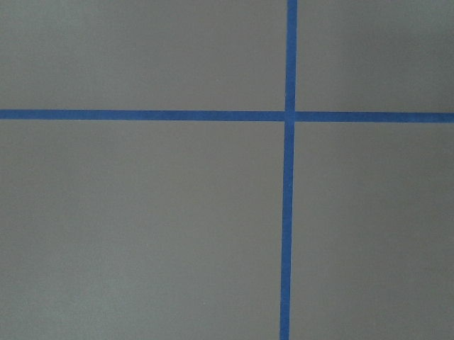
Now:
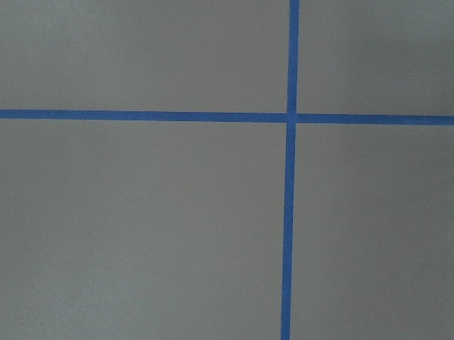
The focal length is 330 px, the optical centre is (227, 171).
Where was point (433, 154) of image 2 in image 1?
[437, 153]
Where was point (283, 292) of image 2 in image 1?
[282, 297]
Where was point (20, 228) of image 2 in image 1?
[9, 232]
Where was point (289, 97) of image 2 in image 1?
[287, 94]
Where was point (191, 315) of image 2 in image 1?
[187, 321]
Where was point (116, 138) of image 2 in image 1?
[107, 138]
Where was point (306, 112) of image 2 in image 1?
[305, 110]
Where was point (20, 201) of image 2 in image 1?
[9, 205]
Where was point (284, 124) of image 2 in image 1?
[282, 122]
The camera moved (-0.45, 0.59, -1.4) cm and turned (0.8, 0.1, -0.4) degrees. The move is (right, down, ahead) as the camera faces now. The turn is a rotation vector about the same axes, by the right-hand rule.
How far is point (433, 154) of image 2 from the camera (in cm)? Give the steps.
Match in image 1: (437, 153)
Lens distortion: small
With the camera's turn undone = (437, 153) rotated by (-0.8, -0.1, 0.4) degrees = (436, 159)
Shift in y = 159 - 154 = 5 px, too small to triangulate
Estimated depth ≈ 33.9 cm
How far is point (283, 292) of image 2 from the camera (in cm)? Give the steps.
Match in image 1: (282, 297)
Lens distortion: small
With the camera's turn undone = (282, 297) rotated by (-0.8, -0.1, 0.4) degrees = (281, 303)
Shift in y = 303 - 292 = 11 px
Pixels from centre = 303 - 171 = 132 px
Depth = (focal length * move down - pixels from centre * move ahead) / shift = (330 * 0.59 - 132 * (-1.4)) / 11 = (194.7 - (-184.8)) / 11 = 379.5 / 11 = 34.5 cm
